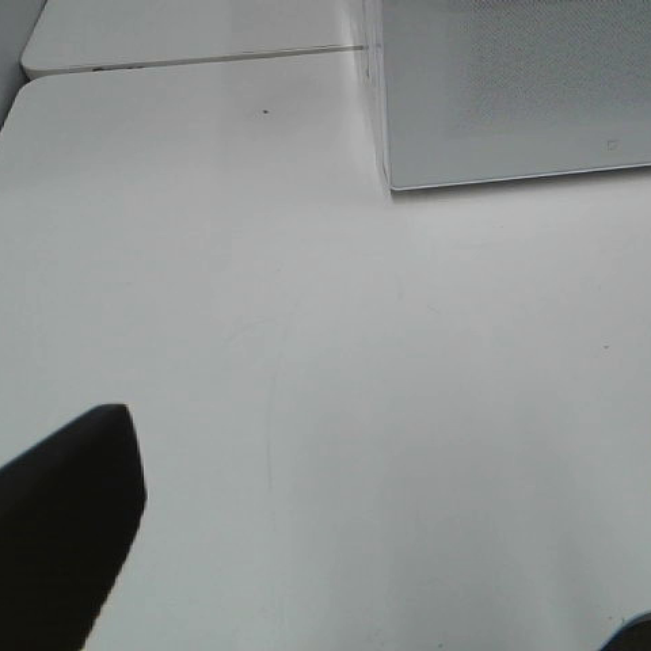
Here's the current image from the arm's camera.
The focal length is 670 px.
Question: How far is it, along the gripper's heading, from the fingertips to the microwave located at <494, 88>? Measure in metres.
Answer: 0.388 m.

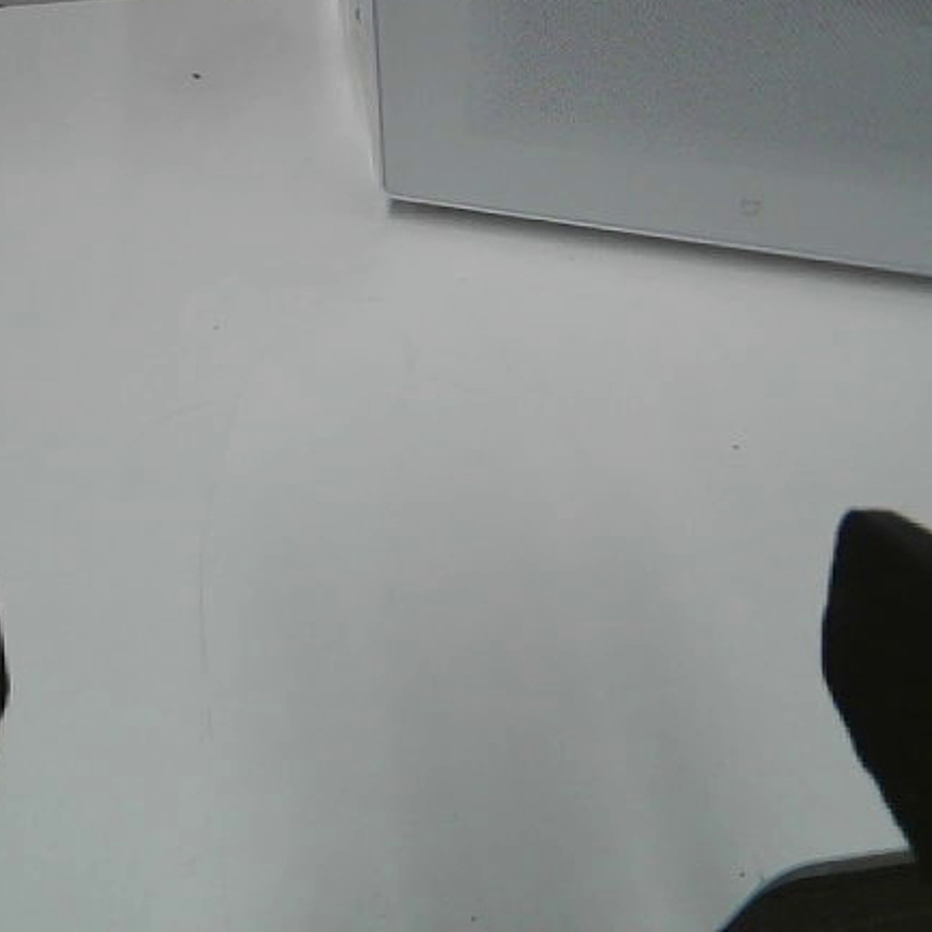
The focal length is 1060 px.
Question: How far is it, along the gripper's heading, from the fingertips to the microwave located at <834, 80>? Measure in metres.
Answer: 0.320 m.

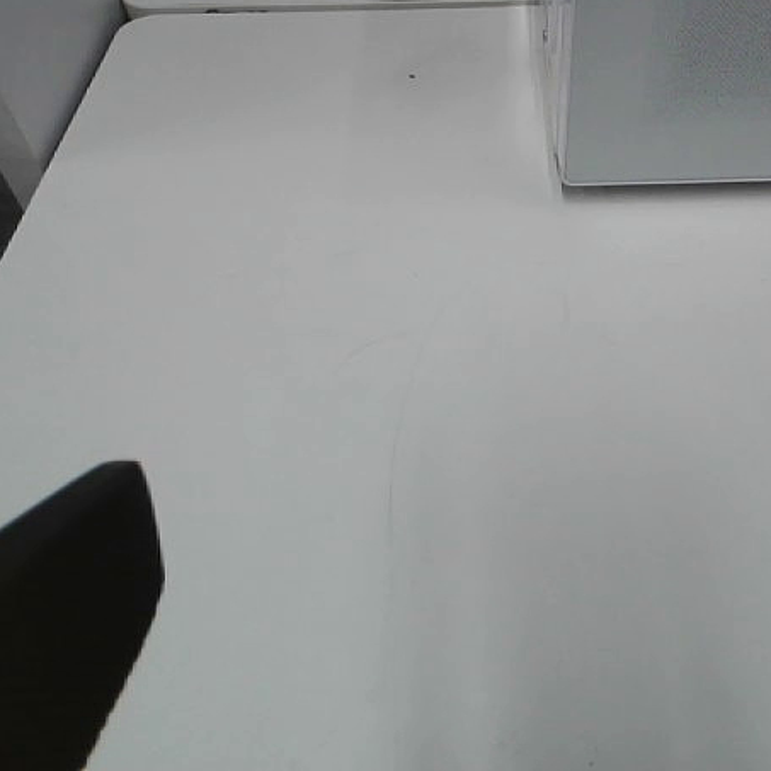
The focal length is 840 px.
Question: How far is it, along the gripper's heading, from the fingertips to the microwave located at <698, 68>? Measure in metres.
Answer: 0.373 m.

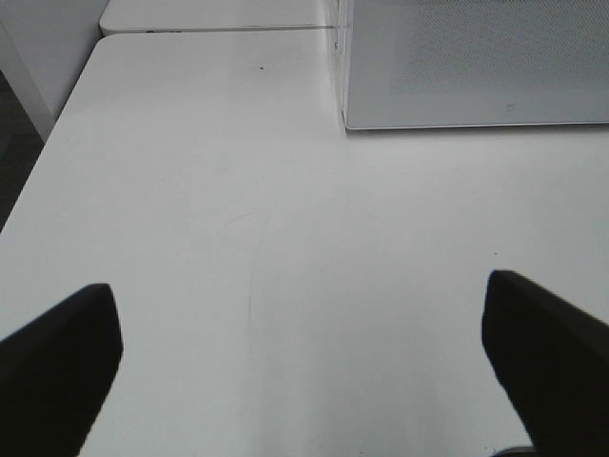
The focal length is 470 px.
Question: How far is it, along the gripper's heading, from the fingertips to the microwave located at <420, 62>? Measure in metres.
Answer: 0.372 m.

